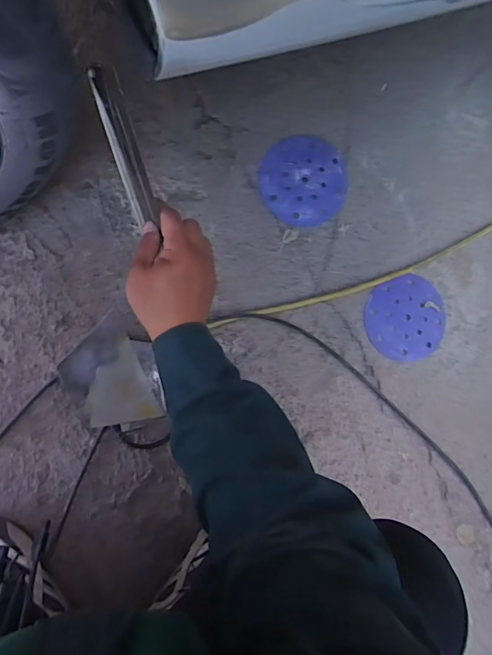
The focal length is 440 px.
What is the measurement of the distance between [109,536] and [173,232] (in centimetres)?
50.9

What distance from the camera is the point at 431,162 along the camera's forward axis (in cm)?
74.9

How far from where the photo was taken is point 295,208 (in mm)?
701

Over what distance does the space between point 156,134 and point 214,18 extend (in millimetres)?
356

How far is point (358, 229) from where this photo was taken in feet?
2.37

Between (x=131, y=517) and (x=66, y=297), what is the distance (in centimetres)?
35.8

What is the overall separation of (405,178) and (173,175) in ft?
1.27

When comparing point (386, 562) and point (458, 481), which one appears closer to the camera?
point (386, 562)

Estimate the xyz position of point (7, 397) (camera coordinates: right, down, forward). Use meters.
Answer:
(-0.361, 0.105, 0.662)

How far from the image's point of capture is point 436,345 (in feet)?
2.40

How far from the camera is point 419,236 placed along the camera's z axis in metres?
0.75

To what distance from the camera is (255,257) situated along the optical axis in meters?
0.71

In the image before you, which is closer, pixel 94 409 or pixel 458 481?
pixel 94 409

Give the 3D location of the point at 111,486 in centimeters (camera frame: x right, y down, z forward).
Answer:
(-20.8, 24.7, 67.9)

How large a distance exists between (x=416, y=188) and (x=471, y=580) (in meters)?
0.68

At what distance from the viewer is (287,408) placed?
0.71 meters

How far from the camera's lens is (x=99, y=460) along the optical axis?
678mm

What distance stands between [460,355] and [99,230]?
2.065 ft

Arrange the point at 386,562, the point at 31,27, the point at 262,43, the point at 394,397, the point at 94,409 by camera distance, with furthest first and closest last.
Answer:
the point at 394,397
the point at 94,409
the point at 262,43
the point at 386,562
the point at 31,27

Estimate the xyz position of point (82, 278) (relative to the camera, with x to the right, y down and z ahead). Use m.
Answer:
(-0.256, -0.077, 0.683)

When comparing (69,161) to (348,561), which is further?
(69,161)

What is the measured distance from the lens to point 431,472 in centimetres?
73.6

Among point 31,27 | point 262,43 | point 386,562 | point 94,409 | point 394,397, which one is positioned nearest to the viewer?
point 31,27
